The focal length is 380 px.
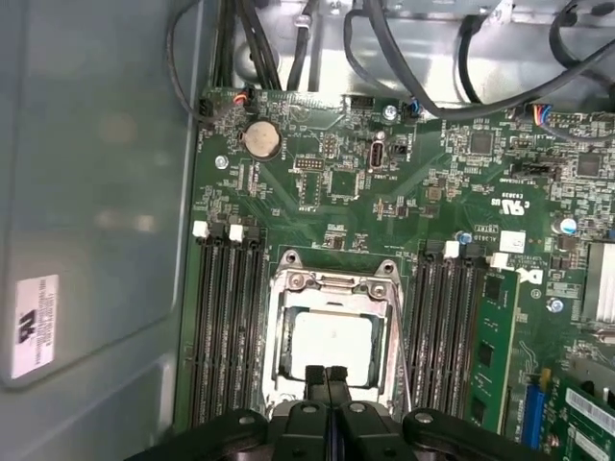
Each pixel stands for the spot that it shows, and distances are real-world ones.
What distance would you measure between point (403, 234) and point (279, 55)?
5.32 inches

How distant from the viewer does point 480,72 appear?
0.22m

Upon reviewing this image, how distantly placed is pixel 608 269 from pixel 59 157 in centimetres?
25.3

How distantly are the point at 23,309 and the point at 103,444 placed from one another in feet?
0.28

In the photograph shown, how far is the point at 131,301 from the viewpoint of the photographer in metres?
0.17

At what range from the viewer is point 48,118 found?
114 mm

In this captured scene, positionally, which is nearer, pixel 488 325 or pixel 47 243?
pixel 47 243

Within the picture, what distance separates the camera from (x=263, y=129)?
0.707 ft

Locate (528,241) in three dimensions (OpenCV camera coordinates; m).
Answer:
(0.124, 0.004, 0.209)

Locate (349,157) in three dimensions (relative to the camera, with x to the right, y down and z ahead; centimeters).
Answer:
(2.5, -4.4, 21.8)

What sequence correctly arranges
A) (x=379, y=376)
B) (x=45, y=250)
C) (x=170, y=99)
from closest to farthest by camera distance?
(x=45, y=250), (x=170, y=99), (x=379, y=376)

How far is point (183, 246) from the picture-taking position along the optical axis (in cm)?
22.3

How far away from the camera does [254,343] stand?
223 millimetres

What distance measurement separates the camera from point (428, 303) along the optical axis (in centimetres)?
21.3

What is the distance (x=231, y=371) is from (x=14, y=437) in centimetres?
12.0

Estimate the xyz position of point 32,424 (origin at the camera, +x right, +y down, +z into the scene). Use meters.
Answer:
(-0.089, 0.062, 0.123)

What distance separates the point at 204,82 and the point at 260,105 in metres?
0.04

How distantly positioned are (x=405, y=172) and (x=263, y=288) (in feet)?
0.34

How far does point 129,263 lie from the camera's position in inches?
6.71

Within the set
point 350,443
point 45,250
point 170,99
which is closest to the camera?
point 350,443

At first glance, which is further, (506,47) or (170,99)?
(506,47)

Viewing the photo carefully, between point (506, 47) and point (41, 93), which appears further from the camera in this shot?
point (506, 47)

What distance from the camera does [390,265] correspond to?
8.53 inches
